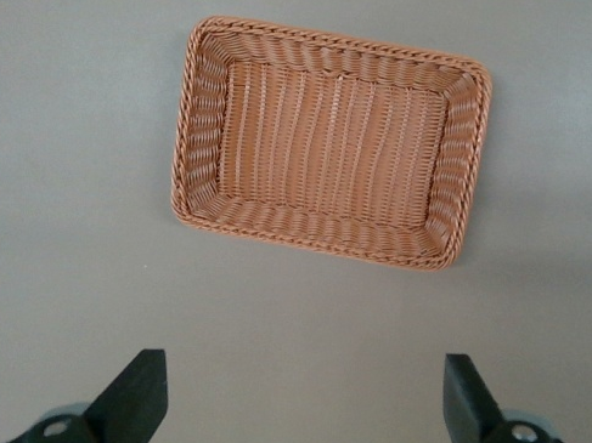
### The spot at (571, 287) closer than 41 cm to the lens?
No

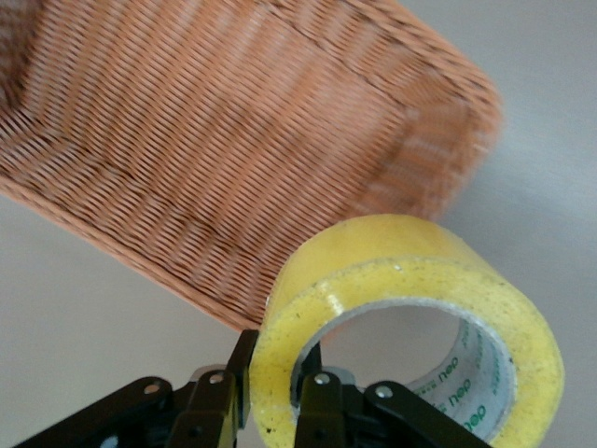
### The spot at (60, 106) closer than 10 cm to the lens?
No

